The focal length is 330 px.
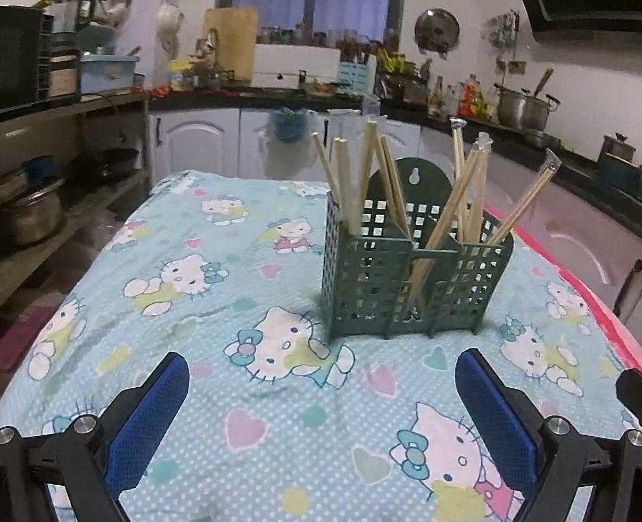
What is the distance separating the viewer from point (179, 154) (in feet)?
4.372

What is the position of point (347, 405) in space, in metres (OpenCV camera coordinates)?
(0.021, 0.111, 0.237)

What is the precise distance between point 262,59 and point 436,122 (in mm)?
1077

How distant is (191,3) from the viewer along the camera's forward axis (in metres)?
1.373

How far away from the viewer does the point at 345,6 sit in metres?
1.593

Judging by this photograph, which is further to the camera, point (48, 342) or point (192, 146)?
point (192, 146)

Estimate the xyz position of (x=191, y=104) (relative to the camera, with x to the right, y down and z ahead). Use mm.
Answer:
(-560, -682, 1234)

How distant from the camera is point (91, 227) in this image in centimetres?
92.4

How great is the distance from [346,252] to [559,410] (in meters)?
0.257

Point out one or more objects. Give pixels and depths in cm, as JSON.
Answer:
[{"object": "green caddy", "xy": [417, 276], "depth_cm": 28.8}, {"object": "bench", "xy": [212, 334], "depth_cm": 29.0}]

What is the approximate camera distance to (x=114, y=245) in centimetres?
41.1

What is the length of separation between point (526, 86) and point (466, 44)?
0.586m

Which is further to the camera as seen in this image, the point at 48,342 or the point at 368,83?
the point at 368,83

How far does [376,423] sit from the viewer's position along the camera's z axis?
0.734 ft

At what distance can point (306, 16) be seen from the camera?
1605mm

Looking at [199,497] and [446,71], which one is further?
[446,71]

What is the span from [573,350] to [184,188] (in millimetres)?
714

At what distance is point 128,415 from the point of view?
6.8 centimetres
